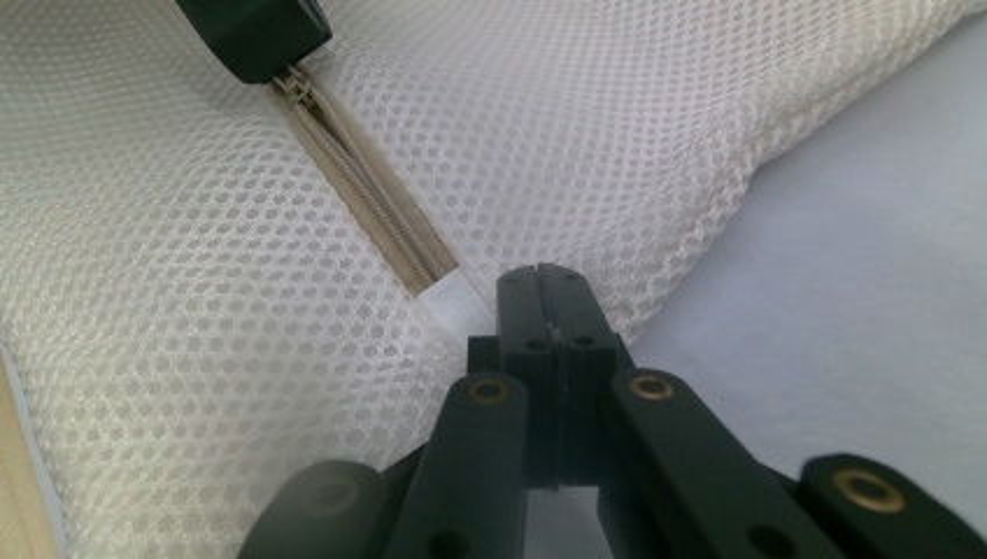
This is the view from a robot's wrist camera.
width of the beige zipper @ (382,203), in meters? ~0.012 m
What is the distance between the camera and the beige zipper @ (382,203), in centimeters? ~10.9 cm
